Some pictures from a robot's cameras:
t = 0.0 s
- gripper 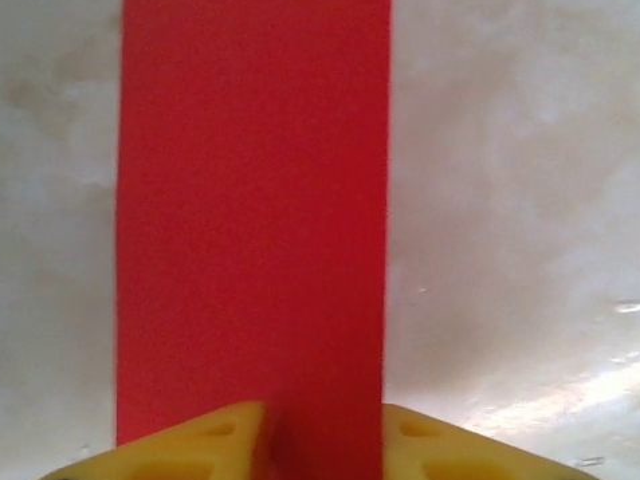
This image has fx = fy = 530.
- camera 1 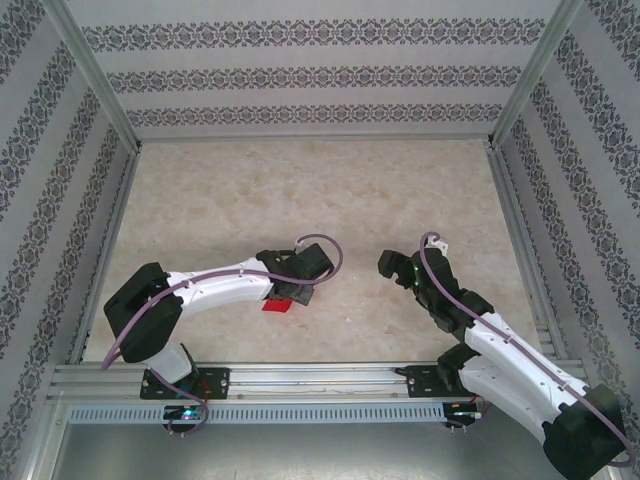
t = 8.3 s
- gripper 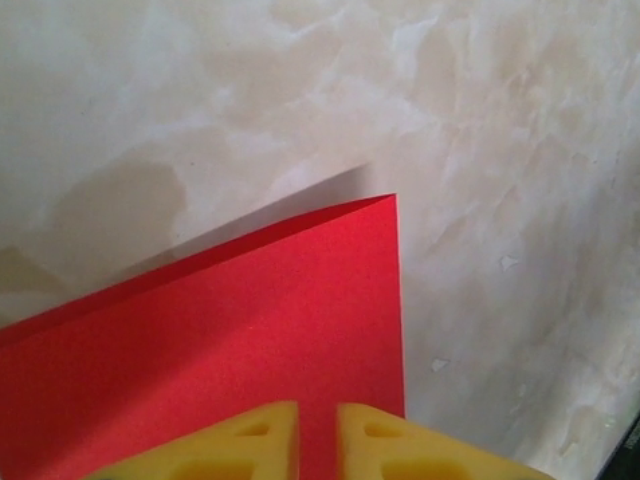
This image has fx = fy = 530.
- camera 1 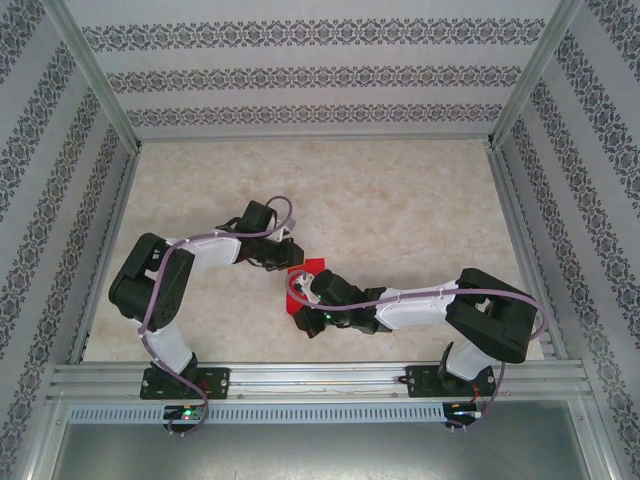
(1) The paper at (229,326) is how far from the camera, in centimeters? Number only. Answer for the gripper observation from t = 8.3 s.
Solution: 10.8
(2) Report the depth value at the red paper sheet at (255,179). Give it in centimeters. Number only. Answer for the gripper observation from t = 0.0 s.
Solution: 10.3
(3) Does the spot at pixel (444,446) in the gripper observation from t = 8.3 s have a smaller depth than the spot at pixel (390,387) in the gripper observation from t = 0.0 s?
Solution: Yes.
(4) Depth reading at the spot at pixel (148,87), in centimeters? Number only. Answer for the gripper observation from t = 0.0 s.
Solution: 13.0
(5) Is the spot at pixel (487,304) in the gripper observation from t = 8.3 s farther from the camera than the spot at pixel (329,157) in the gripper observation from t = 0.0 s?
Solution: Yes.
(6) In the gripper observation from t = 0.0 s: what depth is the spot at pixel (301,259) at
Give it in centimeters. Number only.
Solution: 9.3
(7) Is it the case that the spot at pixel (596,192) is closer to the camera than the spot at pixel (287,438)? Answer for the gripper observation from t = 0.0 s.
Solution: No.
